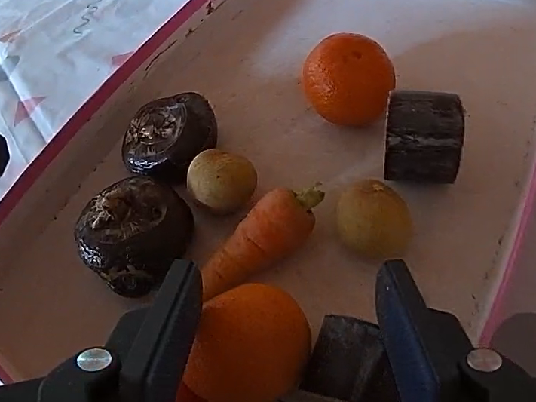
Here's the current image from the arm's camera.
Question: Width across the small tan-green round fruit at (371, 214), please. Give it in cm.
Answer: Approximately 2.5 cm.

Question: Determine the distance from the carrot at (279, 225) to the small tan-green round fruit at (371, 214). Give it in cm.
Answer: Close to 3.1 cm.

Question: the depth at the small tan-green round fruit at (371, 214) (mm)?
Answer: Estimated at 151 mm.

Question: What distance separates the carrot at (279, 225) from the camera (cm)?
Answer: I'd estimate 15.6 cm.

